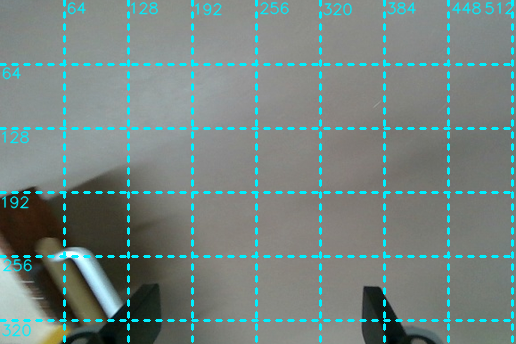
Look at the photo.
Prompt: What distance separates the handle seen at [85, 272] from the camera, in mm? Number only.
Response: 377

